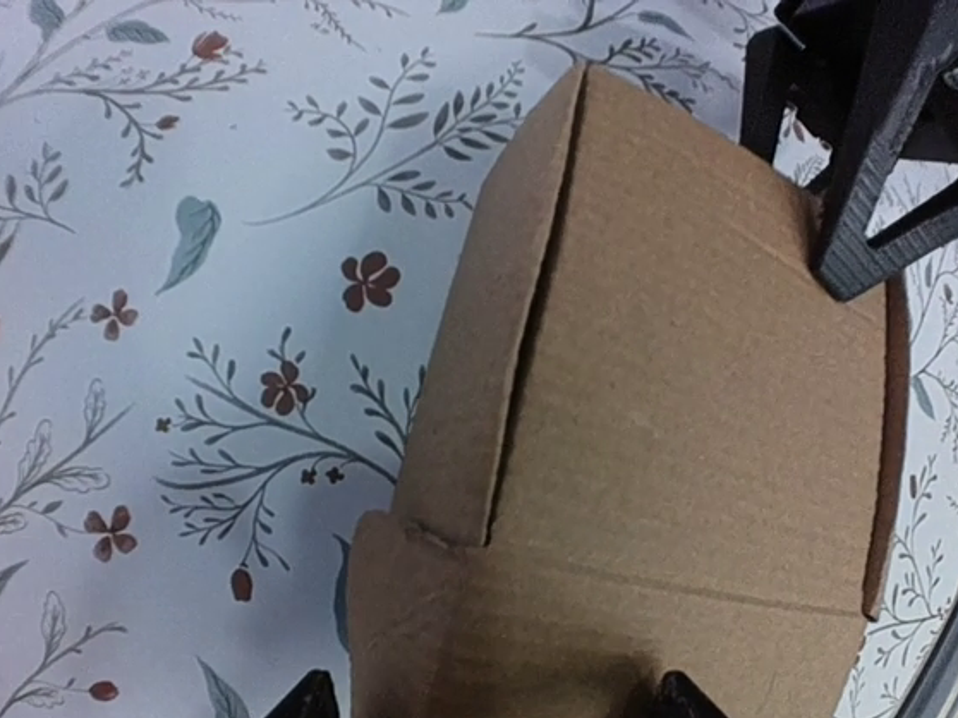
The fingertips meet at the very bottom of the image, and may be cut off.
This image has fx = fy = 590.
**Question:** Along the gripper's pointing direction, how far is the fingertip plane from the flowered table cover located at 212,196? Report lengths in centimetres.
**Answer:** 8.6 centimetres

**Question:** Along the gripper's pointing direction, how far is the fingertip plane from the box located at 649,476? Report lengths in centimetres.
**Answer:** 2.2 centimetres

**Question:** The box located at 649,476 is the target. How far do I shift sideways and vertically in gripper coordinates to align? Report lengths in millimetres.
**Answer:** Right: 26 millimetres, up: 34 millimetres

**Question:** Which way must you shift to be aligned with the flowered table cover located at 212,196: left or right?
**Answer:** Left

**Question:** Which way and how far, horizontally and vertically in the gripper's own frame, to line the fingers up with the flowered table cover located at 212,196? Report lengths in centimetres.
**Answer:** Left: 7.6 centimetres, up: 7.9 centimetres

